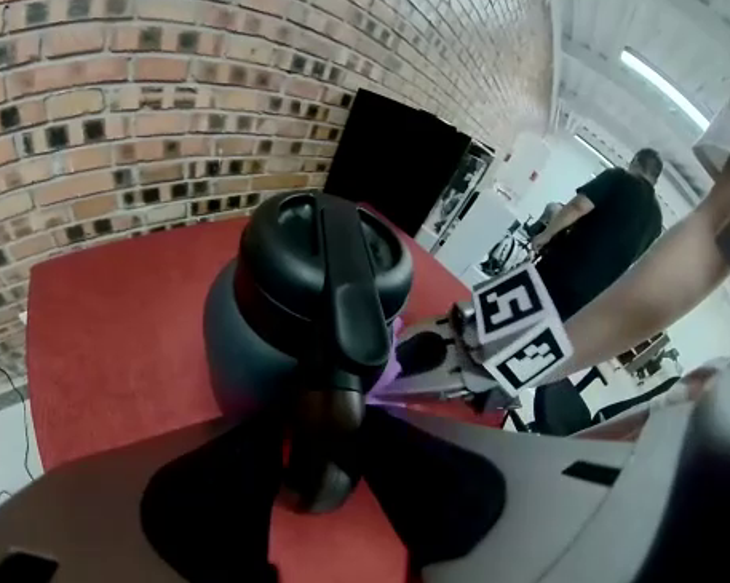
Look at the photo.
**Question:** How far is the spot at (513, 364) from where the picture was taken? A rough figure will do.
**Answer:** I'd say 0.18 m.

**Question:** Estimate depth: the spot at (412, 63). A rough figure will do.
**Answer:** I'd estimate 0.70 m.

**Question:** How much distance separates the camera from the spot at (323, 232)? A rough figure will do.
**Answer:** Close to 0.11 m.

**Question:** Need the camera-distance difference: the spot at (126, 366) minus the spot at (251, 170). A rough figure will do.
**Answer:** I'd say -0.42 m.

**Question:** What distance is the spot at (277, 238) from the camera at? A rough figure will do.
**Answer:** About 0.10 m.

